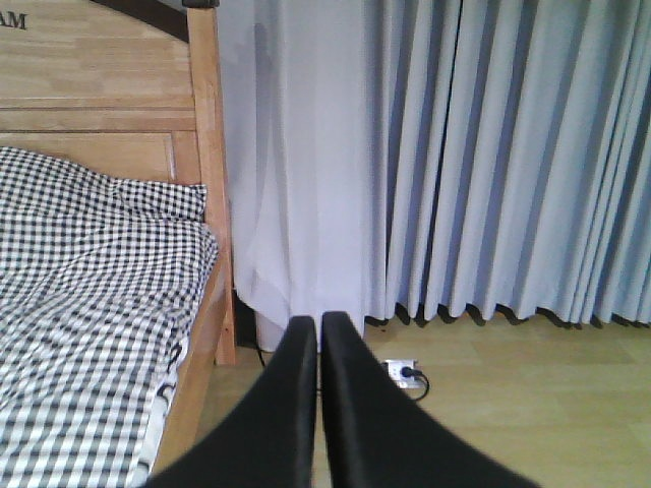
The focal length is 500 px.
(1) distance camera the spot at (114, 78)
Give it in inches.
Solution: 48.8
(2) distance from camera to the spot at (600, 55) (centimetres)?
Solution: 148.1
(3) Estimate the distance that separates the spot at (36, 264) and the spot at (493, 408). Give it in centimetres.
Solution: 122.0
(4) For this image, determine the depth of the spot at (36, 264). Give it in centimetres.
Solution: 106.5
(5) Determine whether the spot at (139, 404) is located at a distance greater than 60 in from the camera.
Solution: no
